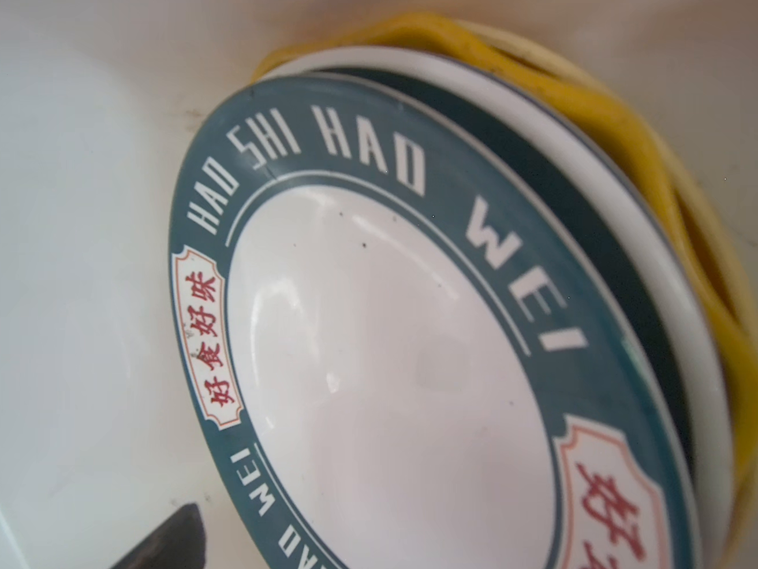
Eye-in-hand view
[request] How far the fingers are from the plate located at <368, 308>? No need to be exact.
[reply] 5 centimeters
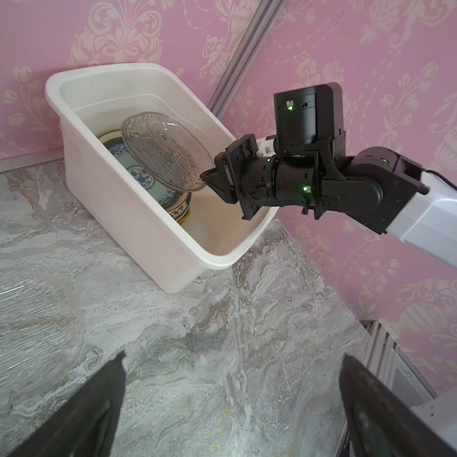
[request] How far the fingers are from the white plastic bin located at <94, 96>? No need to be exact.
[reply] 43 centimeters
